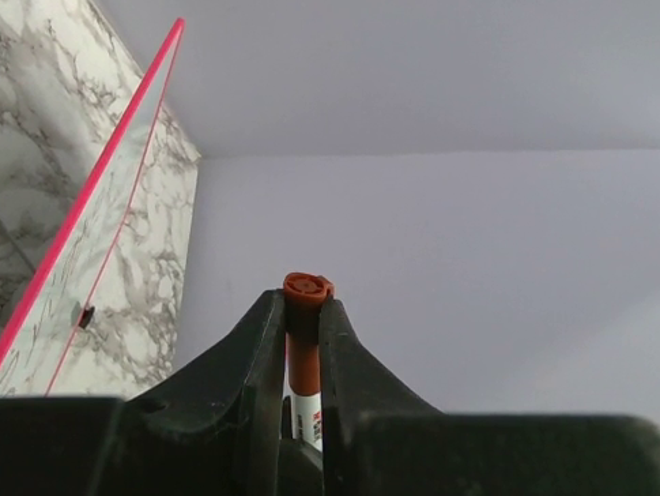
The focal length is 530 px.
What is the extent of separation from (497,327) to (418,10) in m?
0.504

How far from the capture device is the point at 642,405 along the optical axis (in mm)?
804

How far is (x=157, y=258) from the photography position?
83.1cm

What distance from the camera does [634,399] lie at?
80.8 centimetres

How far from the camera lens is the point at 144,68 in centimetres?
77.8

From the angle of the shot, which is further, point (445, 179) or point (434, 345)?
point (445, 179)

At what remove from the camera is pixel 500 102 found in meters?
0.833

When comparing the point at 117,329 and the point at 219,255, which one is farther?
the point at 219,255

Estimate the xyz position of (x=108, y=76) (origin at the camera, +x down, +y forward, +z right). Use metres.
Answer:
(-0.222, 0.683, -0.289)

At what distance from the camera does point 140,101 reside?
0.393m

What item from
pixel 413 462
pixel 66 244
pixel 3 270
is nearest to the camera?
pixel 413 462

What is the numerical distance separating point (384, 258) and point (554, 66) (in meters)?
0.401

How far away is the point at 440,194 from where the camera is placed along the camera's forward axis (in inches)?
38.12

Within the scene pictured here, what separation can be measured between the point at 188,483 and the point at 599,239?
96.8 centimetres

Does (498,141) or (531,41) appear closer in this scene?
(531,41)

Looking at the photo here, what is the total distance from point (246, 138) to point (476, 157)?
16.65 inches

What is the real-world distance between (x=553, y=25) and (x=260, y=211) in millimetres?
570

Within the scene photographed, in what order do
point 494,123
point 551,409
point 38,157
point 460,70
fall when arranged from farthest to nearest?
point 494,123 > point 551,409 > point 460,70 > point 38,157

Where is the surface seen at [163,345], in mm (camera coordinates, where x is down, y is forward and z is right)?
(157, 855, -268)

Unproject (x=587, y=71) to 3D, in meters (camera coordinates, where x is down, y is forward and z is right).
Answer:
(-0.249, 0.752, 0.363)

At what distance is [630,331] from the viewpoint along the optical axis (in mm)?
843

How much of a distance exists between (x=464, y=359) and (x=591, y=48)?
0.489 meters

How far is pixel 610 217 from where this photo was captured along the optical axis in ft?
2.983
